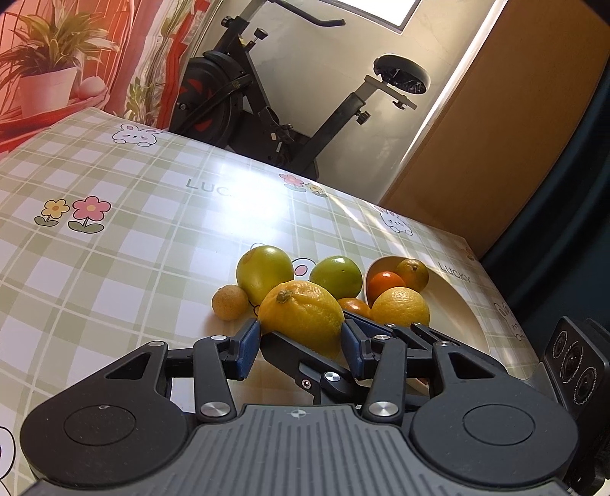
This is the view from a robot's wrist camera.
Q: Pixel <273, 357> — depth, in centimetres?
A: Depth: 13.9 cm.
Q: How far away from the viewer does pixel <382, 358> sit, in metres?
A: Somewhere near 0.086 m.
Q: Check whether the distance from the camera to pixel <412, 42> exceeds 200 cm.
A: Nope.
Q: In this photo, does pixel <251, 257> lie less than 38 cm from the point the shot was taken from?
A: Yep.
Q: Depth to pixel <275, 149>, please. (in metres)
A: Depth: 1.030 m.
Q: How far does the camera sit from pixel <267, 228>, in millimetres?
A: Its depth is about 311 mm.
